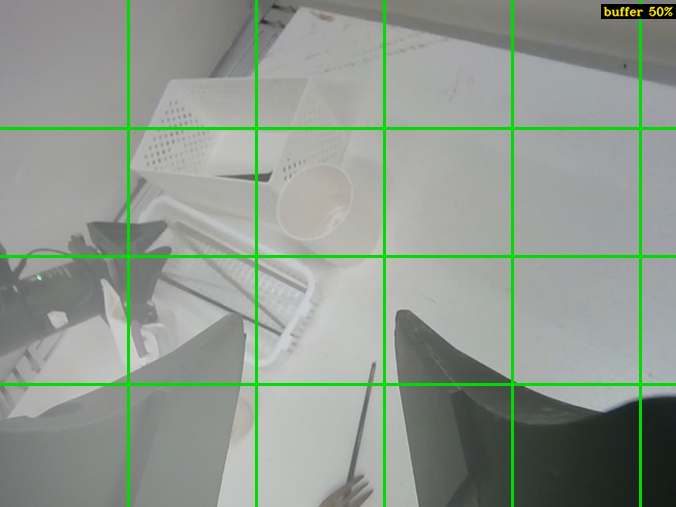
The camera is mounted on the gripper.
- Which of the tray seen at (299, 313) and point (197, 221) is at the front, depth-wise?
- The tray seen at (299, 313).
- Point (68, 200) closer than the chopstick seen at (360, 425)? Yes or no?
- No.
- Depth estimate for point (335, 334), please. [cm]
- 43.8 cm.
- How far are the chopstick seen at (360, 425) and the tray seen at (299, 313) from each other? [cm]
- 11.3 cm.
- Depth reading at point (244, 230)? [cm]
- 53.2 cm.
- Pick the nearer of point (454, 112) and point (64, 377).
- Point (454, 112).
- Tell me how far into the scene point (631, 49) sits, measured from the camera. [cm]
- 43.3 cm.
